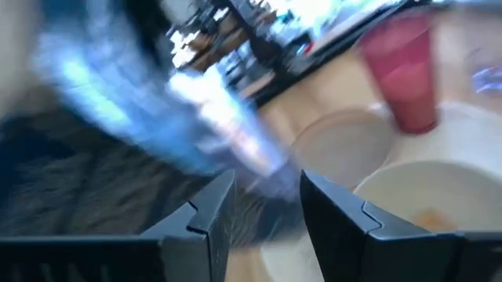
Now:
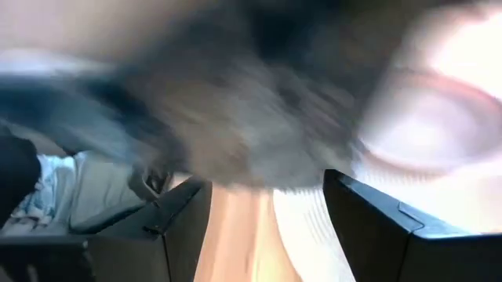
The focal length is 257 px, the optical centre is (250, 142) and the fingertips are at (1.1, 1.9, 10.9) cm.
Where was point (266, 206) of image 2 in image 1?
[257, 264]
